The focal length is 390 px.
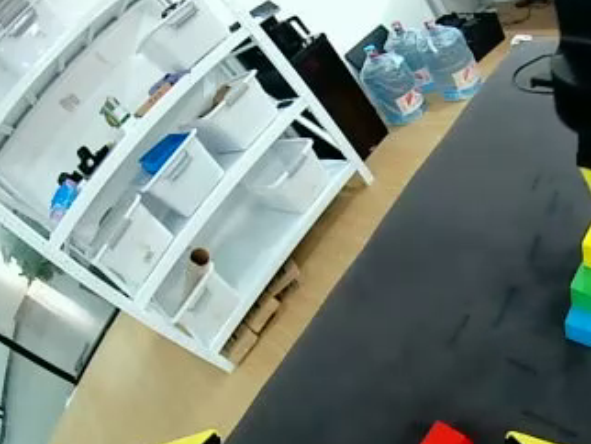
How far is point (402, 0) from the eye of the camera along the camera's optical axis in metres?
2.159

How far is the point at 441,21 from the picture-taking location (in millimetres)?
1997

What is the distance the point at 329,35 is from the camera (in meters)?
1.997

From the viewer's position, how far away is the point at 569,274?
0.298 meters

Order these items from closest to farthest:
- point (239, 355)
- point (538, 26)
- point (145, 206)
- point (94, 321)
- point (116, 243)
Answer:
1. point (116, 243)
2. point (145, 206)
3. point (239, 355)
4. point (538, 26)
5. point (94, 321)

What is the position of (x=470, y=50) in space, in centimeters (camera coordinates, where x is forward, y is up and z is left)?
(180.4, 97.8, -88.6)

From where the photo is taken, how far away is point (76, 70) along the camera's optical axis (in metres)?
1.431

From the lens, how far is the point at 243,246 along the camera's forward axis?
5.876 feet

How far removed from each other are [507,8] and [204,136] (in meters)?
2.060

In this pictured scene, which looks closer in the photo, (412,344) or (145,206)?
(412,344)

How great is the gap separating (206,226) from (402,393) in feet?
5.372

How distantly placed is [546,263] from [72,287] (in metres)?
2.963

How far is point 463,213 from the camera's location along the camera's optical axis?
434 millimetres

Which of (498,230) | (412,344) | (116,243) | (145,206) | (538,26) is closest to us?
(412,344)

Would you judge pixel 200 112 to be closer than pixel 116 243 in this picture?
No

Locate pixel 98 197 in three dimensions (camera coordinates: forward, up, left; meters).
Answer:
(1.550, 0.143, 0.870)

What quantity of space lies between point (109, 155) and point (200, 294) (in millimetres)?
639

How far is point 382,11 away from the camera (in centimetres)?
211.6

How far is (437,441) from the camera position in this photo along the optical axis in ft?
0.831

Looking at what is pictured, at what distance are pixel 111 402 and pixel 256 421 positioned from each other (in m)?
2.159

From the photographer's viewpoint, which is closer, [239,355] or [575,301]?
[575,301]

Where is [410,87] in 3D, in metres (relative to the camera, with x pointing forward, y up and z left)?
(1.845, 0.712, -0.554)

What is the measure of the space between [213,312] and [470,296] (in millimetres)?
1298
